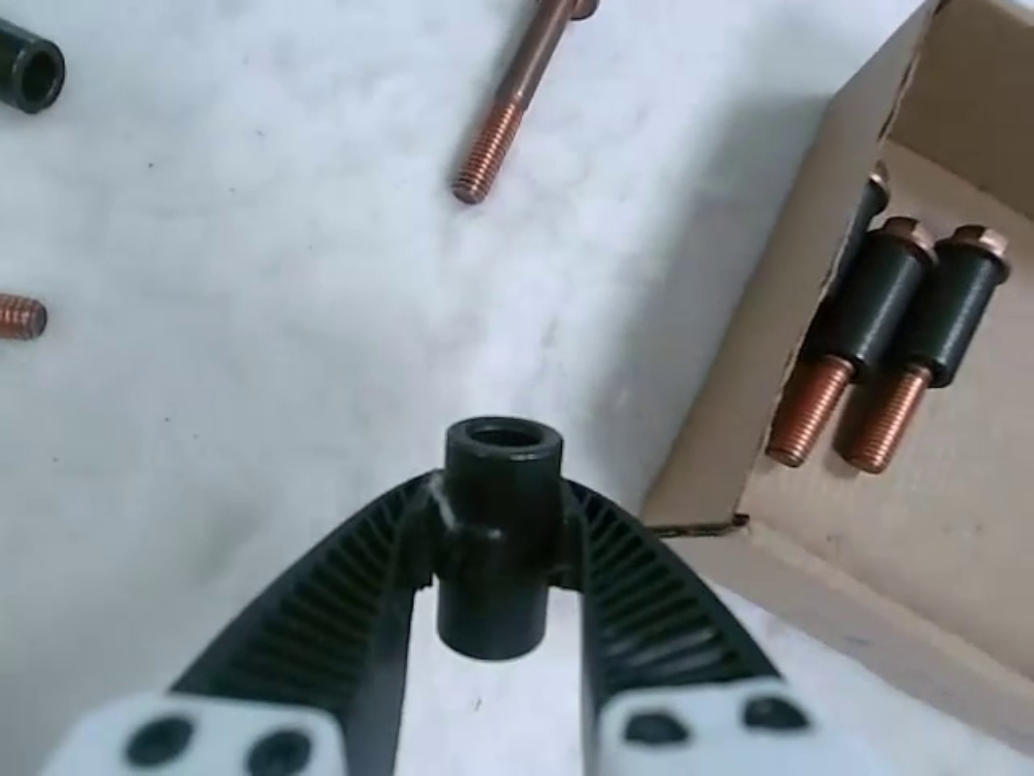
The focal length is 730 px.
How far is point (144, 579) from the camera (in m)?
0.15
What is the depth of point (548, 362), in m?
0.18
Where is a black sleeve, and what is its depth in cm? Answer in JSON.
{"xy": [501, 468], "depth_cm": 11.2}
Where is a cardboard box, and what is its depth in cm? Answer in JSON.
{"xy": [713, 437], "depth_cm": 15.8}
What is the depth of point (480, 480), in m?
0.11
